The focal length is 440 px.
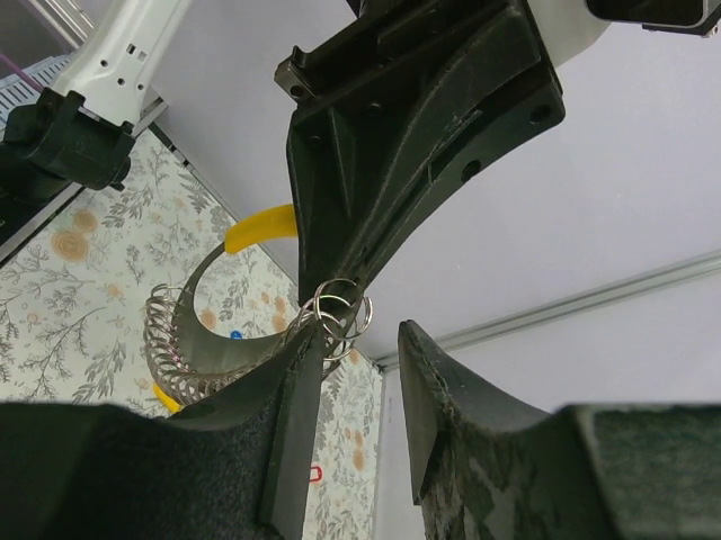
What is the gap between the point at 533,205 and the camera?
77.5 cm

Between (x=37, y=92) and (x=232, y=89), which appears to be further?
(x=232, y=89)

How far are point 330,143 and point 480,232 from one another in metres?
0.687

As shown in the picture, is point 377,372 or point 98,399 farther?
point 377,372

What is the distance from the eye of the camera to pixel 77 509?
0.098 ft

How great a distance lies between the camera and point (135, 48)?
39.1 cm

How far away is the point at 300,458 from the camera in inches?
3.71

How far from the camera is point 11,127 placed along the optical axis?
0.393m

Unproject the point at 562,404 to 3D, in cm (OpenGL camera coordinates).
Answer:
(35.8, -23.4, -79.1)

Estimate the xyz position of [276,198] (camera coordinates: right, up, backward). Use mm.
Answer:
(-162, 141, -814)

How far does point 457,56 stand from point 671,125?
695 millimetres

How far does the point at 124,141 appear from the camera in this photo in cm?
41.6

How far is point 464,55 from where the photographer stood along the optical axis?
141 millimetres

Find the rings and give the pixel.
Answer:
[338,311]

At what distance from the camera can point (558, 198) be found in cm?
76.2

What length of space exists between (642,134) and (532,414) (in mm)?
764

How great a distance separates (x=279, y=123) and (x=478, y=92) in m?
0.621

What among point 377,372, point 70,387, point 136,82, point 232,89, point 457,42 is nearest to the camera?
point 457,42
